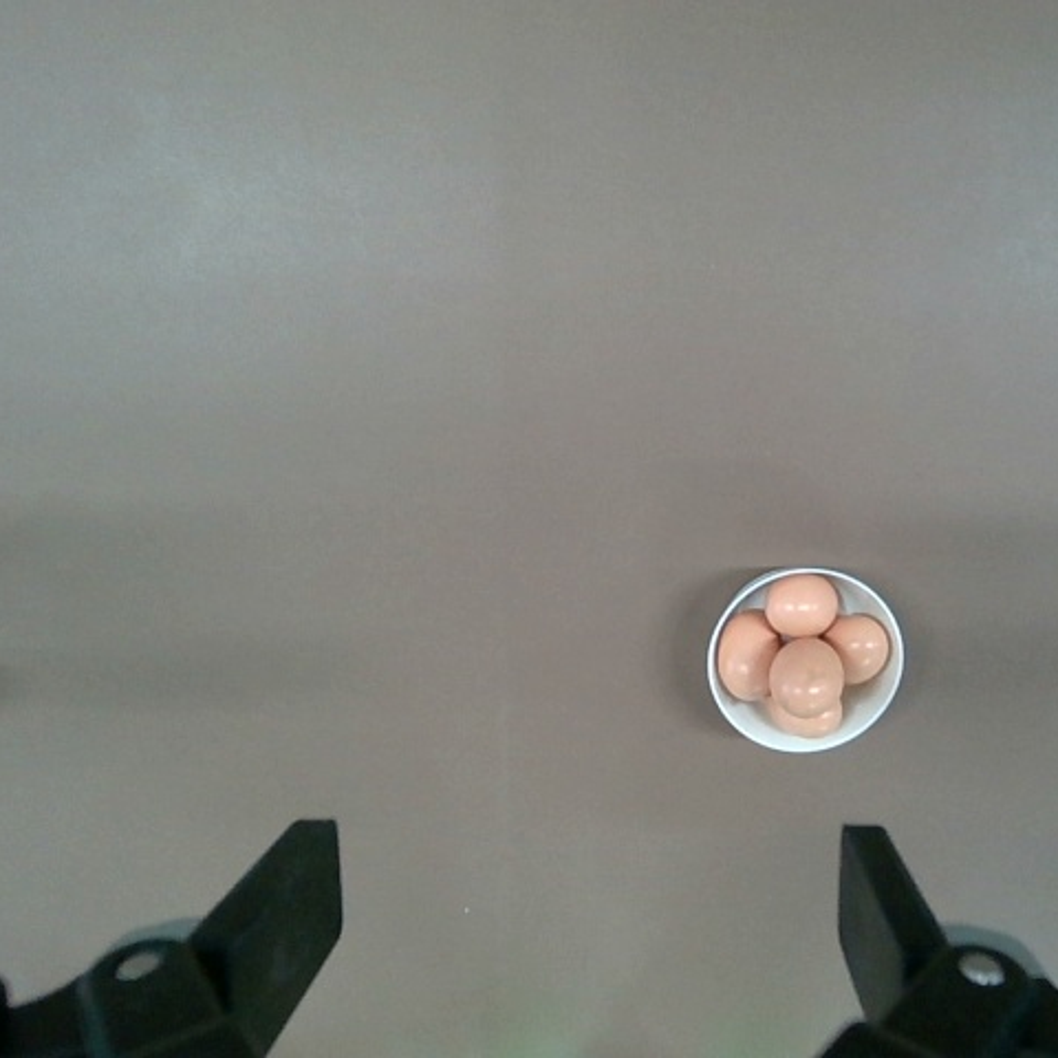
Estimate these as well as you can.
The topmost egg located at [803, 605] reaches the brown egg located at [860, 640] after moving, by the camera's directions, 0.035 m to the right, 0.021 m down and 0.004 m forward.
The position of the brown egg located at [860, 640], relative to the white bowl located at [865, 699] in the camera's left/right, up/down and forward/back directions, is 0.008 m to the left, 0.039 m up and 0.019 m back.
